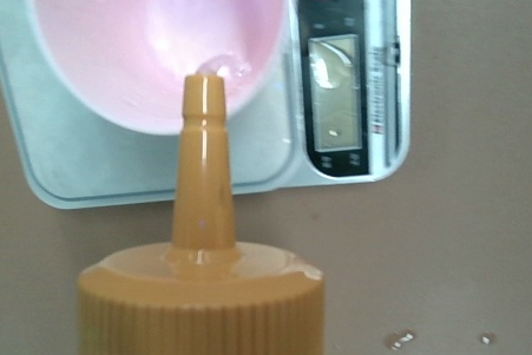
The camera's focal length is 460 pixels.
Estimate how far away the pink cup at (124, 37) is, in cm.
16.1
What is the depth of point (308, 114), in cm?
22.8
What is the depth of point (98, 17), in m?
0.154
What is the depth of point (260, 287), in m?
0.231
